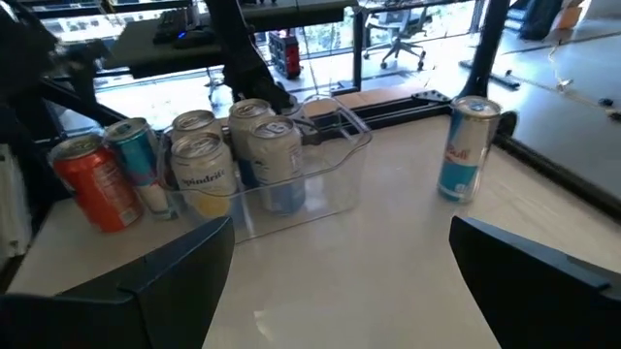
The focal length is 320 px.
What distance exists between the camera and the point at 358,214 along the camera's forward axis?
1.406 ft

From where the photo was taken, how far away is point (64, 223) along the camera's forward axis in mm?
444

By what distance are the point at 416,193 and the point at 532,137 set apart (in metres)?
2.287

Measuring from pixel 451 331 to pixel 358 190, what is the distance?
0.199 meters

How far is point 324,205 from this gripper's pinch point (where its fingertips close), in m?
0.322

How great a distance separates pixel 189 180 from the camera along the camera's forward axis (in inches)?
13.40

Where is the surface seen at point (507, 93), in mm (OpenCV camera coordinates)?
(1733, -737, 2813)

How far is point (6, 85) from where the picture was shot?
1.031 feet

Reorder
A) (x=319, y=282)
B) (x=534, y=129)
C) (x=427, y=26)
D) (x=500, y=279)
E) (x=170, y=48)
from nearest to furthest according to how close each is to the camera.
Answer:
(x=500, y=279), (x=319, y=282), (x=170, y=48), (x=534, y=129), (x=427, y=26)

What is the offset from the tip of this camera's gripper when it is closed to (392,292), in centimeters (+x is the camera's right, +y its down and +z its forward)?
(7.1, 10.6, 22.4)

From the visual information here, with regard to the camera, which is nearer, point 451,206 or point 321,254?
point 321,254

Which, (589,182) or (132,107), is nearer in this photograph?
(589,182)

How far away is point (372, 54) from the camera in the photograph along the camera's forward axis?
363.0 cm

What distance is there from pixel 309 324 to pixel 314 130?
1.109ft

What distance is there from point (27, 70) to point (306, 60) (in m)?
3.351

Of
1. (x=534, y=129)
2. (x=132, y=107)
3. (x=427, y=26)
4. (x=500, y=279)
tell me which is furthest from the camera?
(x=427, y=26)

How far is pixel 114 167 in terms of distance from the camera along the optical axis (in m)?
0.385

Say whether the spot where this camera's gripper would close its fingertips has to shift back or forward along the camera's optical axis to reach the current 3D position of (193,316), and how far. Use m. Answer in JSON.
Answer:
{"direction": "back", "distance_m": 0.030}

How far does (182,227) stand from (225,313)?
6.03 inches

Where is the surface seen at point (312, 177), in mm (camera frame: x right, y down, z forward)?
(-4, 3, 390)

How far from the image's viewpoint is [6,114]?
41.0 cm

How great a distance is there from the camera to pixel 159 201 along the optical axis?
1.373 ft

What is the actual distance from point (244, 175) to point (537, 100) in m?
3.088

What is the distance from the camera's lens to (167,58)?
92.5 centimetres

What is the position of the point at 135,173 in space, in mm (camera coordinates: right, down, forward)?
(-224, -3, 387)

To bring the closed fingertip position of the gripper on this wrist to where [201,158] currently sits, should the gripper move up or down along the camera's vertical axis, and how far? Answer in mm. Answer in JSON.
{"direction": "up", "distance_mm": 36}

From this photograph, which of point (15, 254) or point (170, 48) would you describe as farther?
point (170, 48)
